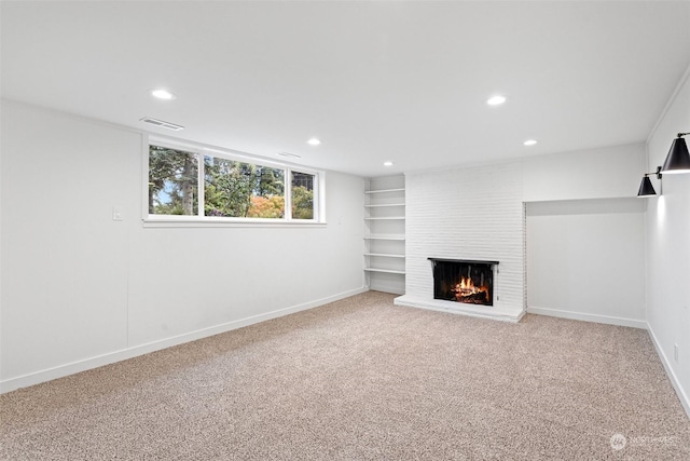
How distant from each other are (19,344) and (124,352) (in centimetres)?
83

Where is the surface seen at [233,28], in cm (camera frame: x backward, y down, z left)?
(-179, -106, 59)

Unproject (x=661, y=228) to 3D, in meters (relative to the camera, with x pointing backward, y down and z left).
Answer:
(-3.29, -0.02, -3.07)

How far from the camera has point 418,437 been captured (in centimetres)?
214

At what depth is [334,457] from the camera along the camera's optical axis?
1.97 m

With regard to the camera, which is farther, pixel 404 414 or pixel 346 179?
pixel 346 179

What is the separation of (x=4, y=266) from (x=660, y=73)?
202 inches

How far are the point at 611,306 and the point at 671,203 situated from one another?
228 centimetres

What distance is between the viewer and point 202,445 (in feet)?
6.84

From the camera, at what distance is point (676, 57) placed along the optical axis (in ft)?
6.95

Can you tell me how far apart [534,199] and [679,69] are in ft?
9.40

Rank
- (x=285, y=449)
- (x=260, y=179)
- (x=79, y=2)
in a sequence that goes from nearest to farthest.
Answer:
(x=79, y=2), (x=285, y=449), (x=260, y=179)

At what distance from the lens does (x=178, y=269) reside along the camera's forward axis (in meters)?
3.94

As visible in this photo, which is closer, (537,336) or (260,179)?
(537,336)

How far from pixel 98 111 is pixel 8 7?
155cm

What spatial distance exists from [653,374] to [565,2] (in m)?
3.22

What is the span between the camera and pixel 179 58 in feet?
6.87

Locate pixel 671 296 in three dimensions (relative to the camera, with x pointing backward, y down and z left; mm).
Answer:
(-2926, 568, -2817)

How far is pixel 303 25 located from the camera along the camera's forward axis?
176cm

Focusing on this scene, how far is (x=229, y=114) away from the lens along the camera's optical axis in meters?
3.12

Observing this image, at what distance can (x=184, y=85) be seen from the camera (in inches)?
97.7

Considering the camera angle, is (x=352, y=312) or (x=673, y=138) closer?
(x=673, y=138)

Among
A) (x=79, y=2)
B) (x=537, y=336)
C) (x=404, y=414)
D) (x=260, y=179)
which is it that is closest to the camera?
(x=79, y=2)
